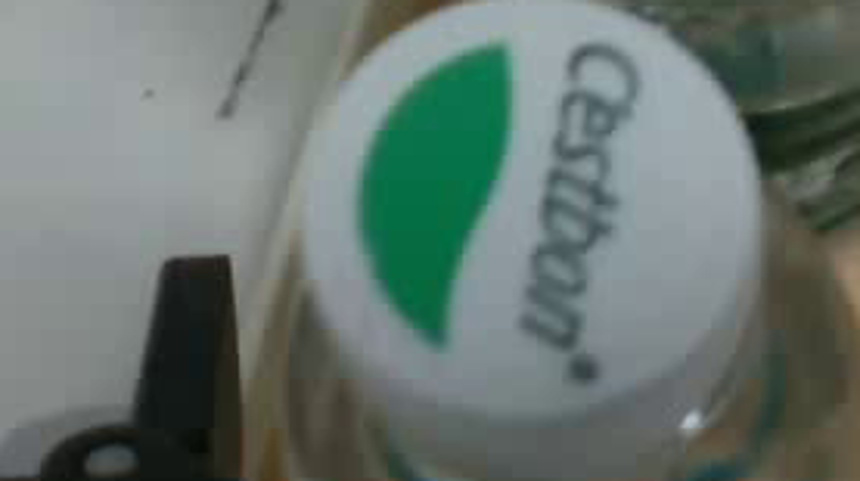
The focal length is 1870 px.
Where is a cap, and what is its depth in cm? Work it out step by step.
Location: (535, 203)
Edges: (305, 238), (762, 238)
Apparent size = 762 - 305 = 457 px
Physical size ≈ 3.1 cm
Depth = focal length * physical size / apparent size = 1870 * 3.1 / 457 = 12.7 cm
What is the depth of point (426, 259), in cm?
12.7
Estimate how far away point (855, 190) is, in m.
0.26
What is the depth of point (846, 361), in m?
0.18
